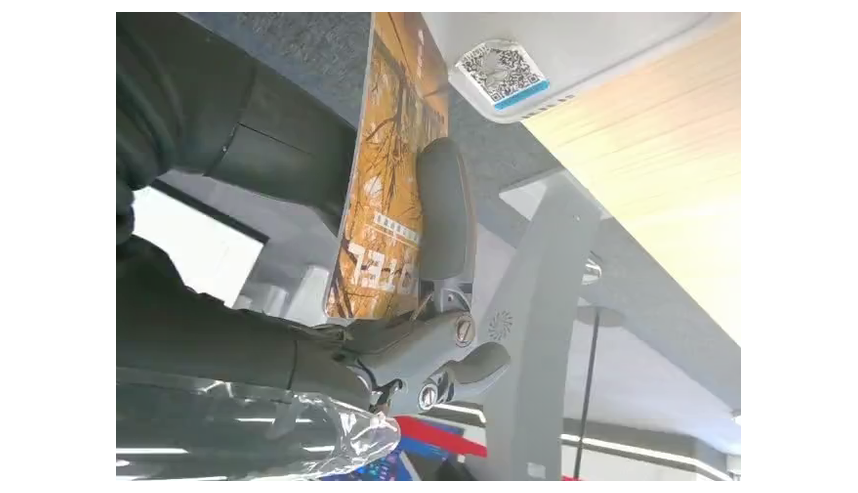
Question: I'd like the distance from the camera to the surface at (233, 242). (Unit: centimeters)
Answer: 236

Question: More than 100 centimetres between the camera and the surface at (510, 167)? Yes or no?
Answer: yes

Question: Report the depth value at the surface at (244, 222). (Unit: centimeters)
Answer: 241

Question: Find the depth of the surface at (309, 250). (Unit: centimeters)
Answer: 255

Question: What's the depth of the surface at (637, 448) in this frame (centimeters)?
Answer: 443

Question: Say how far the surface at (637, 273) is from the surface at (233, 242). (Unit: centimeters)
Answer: 207

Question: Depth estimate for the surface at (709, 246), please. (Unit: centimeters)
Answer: 24

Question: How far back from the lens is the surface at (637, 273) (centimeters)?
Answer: 177

